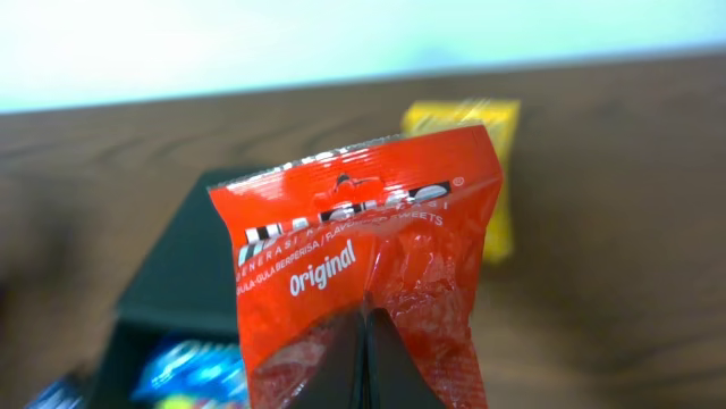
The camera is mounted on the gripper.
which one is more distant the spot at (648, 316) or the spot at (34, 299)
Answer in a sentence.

Between the spot at (648, 316) and the spot at (34, 299), the more distant from the lens is the spot at (34, 299).

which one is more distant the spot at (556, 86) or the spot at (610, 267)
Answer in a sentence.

Between the spot at (556, 86) and the spot at (610, 267), the more distant from the lens is the spot at (556, 86).

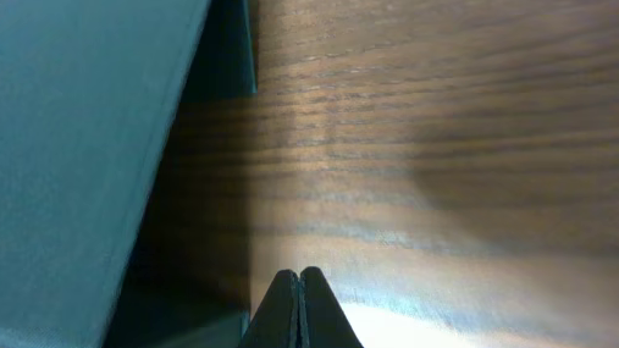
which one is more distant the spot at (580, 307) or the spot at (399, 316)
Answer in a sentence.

Between the spot at (580, 307) and the spot at (399, 316), the more distant from the lens is the spot at (399, 316).

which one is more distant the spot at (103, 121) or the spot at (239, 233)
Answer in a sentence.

Between the spot at (103, 121) and the spot at (239, 233), the more distant from the lens is the spot at (239, 233).

